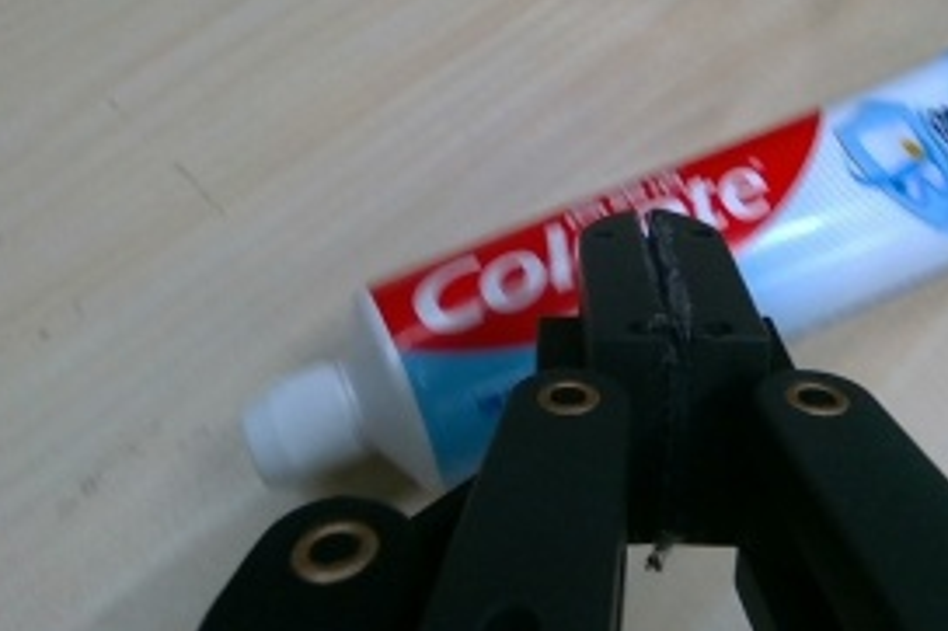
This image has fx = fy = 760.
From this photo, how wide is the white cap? 2.0 cm
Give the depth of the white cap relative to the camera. 13.4 cm
